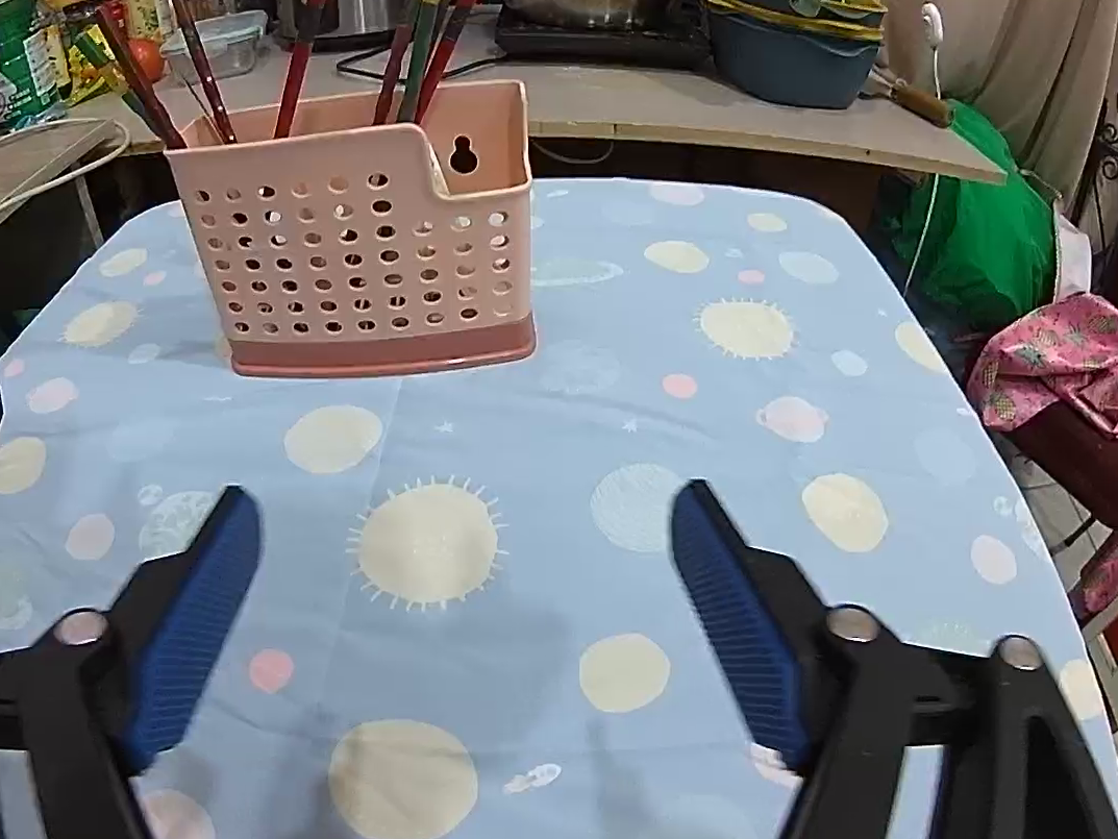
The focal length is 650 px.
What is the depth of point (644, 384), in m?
0.343
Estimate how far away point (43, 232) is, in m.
0.670
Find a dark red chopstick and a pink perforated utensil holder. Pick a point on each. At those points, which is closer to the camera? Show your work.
Dark red chopstick: pixel (307, 21), depth: about 24.2 cm
Pink perforated utensil holder: pixel (354, 247), depth: about 31.9 cm
Comparison: 24.2 < 31.9
Closer to the camera: dark red chopstick
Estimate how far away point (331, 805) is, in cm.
18.0
